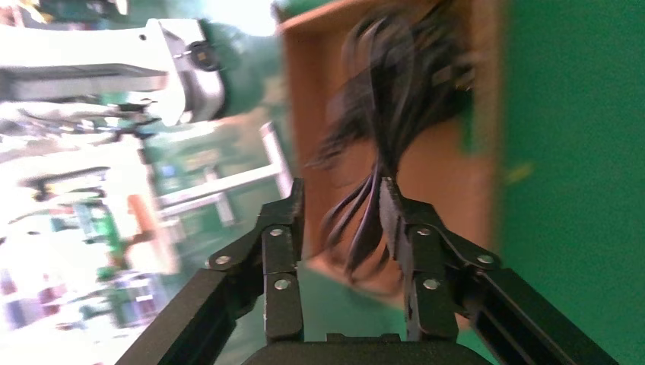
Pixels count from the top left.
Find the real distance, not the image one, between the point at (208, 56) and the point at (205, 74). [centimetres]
My estimate is 13.4 centimetres.
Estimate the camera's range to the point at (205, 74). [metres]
Close to 2.336 metres.
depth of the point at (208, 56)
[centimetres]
The camera is 235.5 centimetres from the point at (208, 56).
